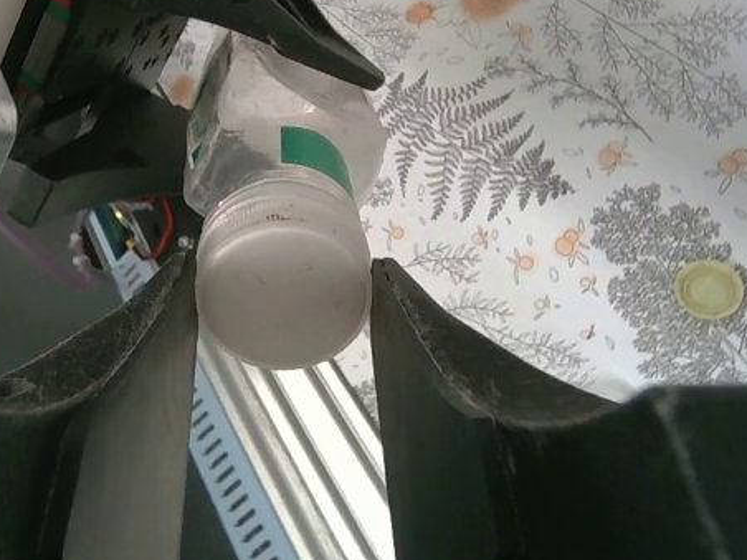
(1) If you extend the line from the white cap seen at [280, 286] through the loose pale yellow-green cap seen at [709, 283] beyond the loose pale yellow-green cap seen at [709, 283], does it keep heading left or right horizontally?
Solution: Right
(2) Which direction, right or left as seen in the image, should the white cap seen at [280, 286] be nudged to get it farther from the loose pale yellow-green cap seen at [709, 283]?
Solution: Left
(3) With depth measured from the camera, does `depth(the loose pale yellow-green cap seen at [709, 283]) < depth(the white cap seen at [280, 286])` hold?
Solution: No
